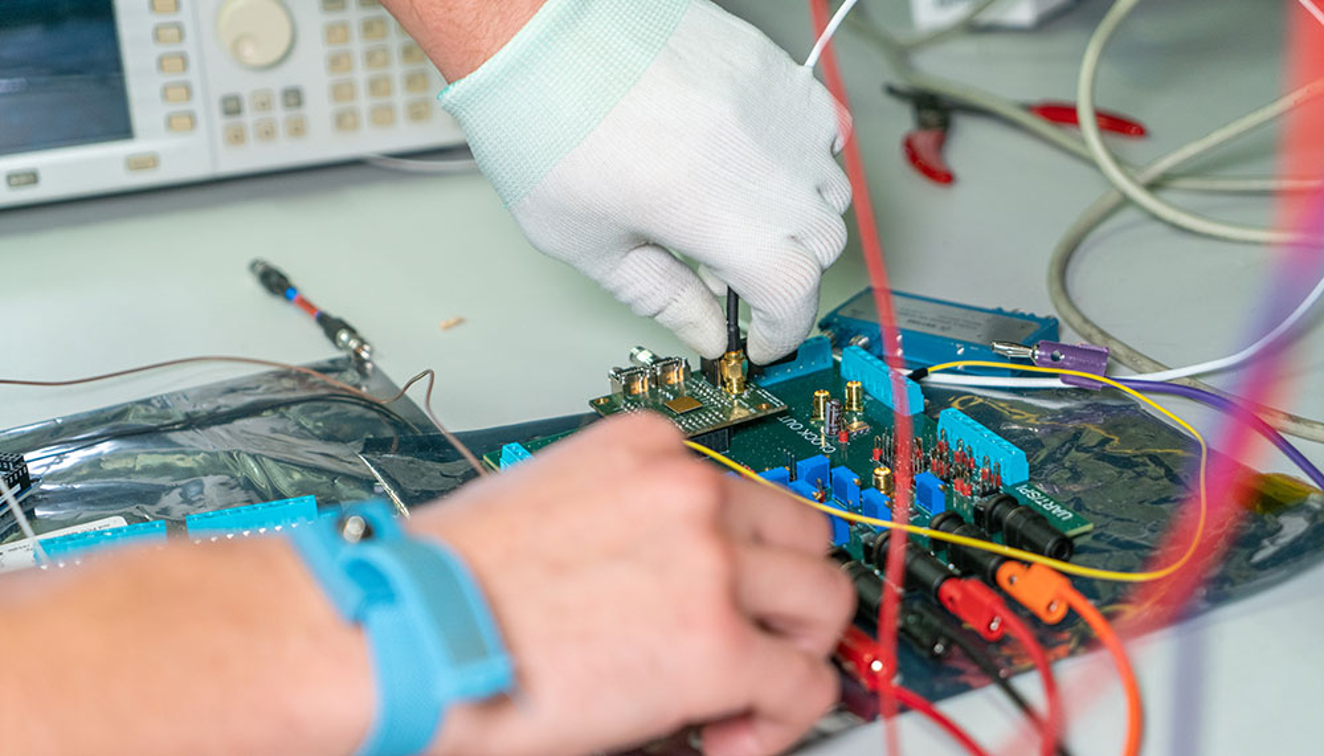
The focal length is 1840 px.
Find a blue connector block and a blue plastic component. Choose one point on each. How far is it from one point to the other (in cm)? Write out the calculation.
Blue connector block: at (252, 518), depth ≈ 64.2 cm
Blue plastic component: at (938, 329), depth ≈ 75.8 cm
Offset across the image ≈ 26.5 cm
Depth offset = 75.8 - 64.2 = 11.6 cm
Straight-line distance = √(offset across the image² + depth offset²) = √(26.5² + 11.6²) = 28.9 cm
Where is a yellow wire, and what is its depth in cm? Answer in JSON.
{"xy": [998, 547], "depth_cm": 60.4}
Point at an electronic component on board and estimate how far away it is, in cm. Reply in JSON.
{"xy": [685, 399], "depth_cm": 70.5}
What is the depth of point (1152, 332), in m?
0.777
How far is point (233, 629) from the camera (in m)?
0.487
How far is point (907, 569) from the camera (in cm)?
60.2
